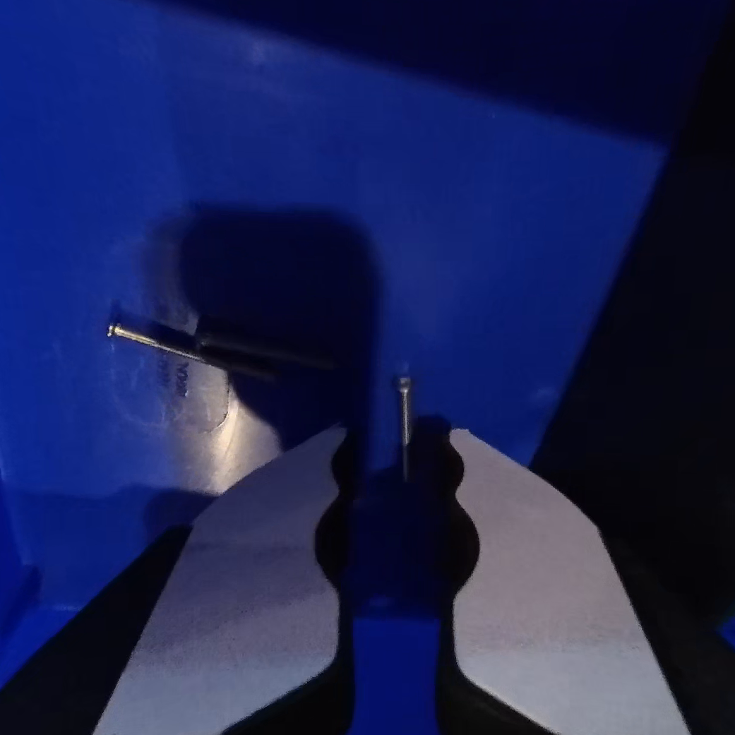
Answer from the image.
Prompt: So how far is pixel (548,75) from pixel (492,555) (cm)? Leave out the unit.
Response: 8.7

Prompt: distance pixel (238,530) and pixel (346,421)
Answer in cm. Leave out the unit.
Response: 5.7

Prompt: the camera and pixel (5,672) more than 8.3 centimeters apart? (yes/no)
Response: Yes.

